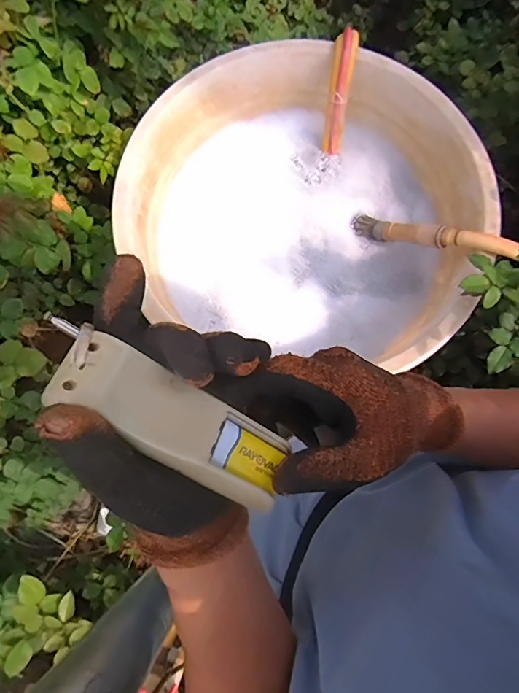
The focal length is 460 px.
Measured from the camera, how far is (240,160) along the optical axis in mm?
1105

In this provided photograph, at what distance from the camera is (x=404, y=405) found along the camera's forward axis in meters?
0.276

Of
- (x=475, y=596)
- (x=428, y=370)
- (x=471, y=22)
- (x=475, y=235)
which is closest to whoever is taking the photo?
(x=475, y=596)

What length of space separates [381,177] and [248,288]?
1.333ft

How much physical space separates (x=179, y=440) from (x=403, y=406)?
0.445ft

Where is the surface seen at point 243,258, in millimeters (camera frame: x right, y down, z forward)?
(-36, -201, 1051)

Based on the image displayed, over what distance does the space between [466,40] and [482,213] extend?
763 mm

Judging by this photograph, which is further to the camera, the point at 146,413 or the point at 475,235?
the point at 475,235

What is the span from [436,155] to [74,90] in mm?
803

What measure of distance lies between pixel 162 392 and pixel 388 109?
41.53 inches

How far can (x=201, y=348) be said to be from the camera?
0.223 metres

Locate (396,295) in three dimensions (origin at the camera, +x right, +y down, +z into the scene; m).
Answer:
(0.310, -0.114, 1.037)

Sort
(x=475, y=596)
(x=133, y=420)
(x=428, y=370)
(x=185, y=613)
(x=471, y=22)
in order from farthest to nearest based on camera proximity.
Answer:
(x=471, y=22) → (x=428, y=370) → (x=185, y=613) → (x=475, y=596) → (x=133, y=420)

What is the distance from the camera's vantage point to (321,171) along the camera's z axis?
3.648 ft

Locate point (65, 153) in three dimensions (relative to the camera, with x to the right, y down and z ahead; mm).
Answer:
(-450, -448, 1066)

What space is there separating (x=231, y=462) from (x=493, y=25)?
171.2 centimetres

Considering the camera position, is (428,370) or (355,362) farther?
(428,370)

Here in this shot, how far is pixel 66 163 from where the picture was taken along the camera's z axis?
3.605 ft

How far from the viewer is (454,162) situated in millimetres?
992

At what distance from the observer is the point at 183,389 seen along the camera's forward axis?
23.0 cm

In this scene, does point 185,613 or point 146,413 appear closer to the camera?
point 146,413

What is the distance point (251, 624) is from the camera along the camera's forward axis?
0.300m

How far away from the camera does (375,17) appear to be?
160.0cm
